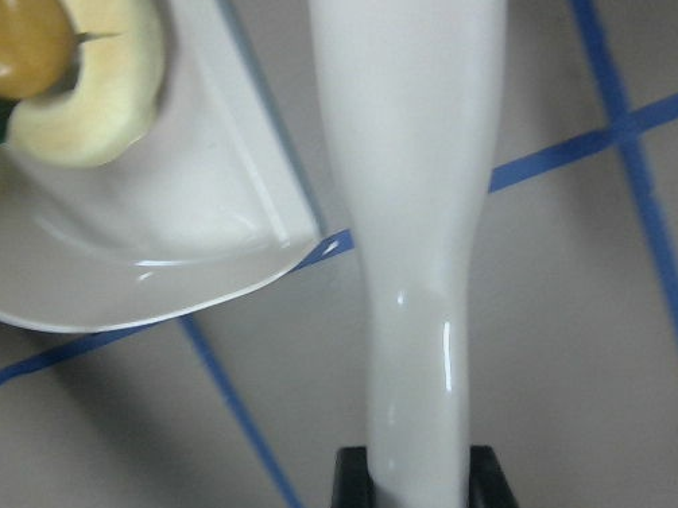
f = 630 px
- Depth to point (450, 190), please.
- 13.1 centimetres
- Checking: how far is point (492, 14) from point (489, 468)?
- 9.9 centimetres
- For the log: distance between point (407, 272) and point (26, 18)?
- 20.2 centimetres
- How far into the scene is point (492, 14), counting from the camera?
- 12.5 centimetres
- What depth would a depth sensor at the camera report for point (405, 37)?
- 12.2 centimetres
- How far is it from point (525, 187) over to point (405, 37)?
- 17.0 centimetres
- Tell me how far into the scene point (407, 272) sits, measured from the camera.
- 13.5 centimetres
